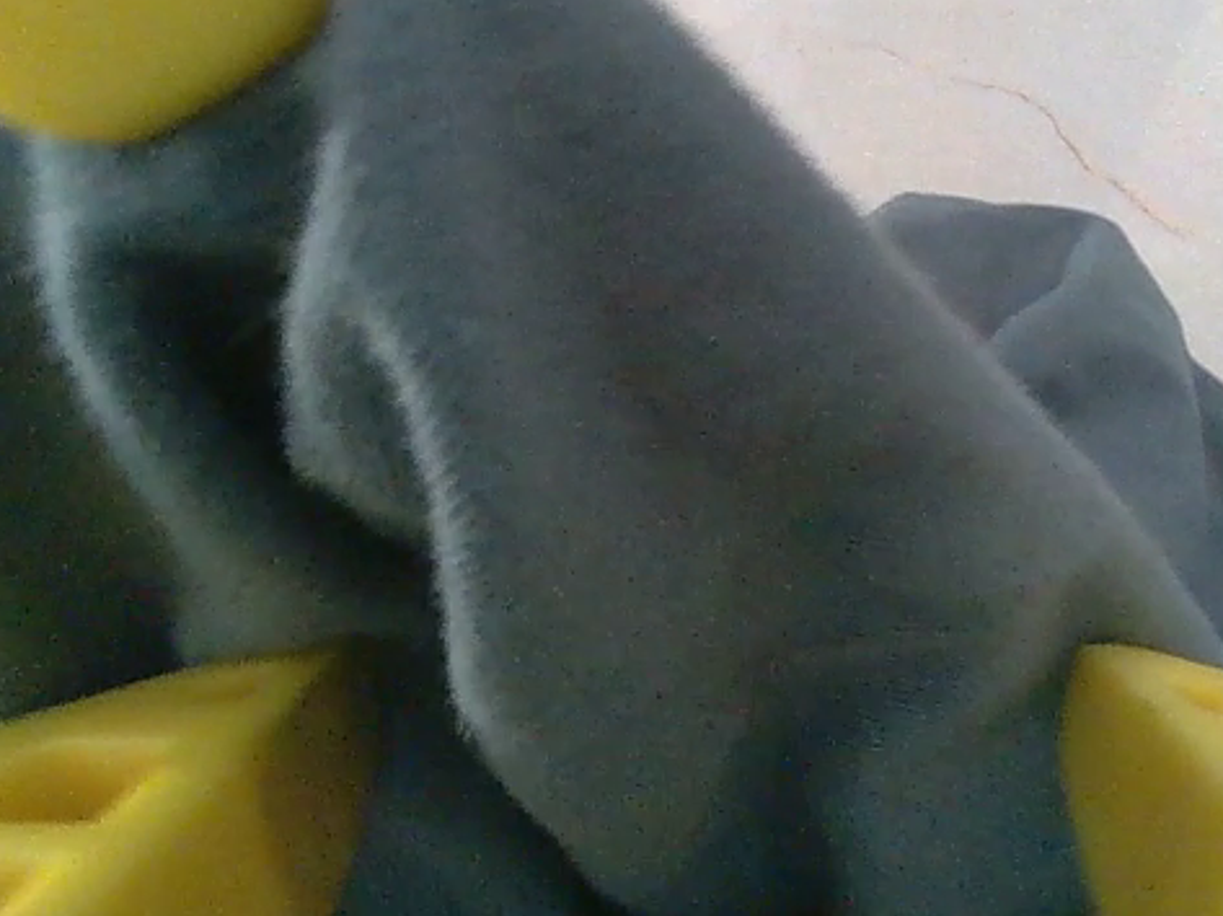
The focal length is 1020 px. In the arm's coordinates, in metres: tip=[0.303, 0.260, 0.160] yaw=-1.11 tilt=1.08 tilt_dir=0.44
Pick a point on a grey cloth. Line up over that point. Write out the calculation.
Grey cloth: pixel (727, 500)
Spot straight below the gripper: (718, 689)
Gap right in the picture ≈ -0.001 m
Gap up in the picture ≈ 0.005 m
Picture right, in the arm's axes = (cos(yaw), sin(yaw)) = (cos(-1.11), sin(-1.11)) = (0.445, -0.896)
Picture up, in the arm's axes = (-sin(yaw), cos(yaw)) = (0.896, 0.445)
Move = gap right · picture right + gap up · picture up = -0.001 · (0.445, -0.896) + 0.005 · (0.896, 0.445) = (0.004, 0.003) m
Goal = tip + move = (0.303, 0.260) + (0.004, 0.003) = (0.307, 0.263) m
Distance to move = √(0.004² + 0.003²) = 0.005 m
Lined up before the move (within 0.02 m)? 0.005 < 0.02, so yes
